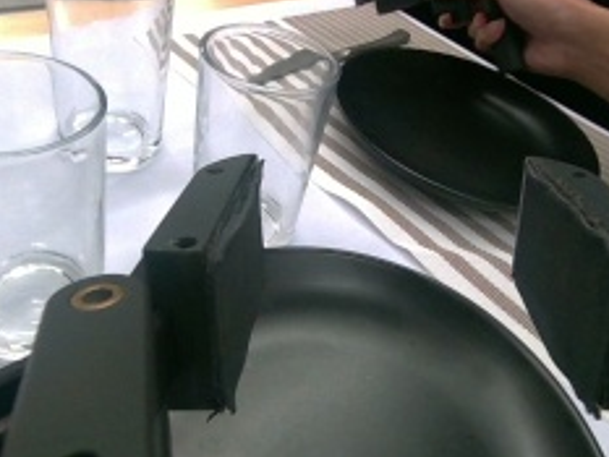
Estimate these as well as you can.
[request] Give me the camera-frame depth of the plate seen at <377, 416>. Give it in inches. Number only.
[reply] 9.4
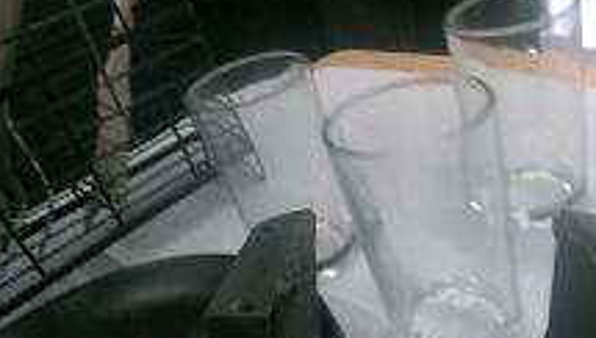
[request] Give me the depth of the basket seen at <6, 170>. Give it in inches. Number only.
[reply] 14.7
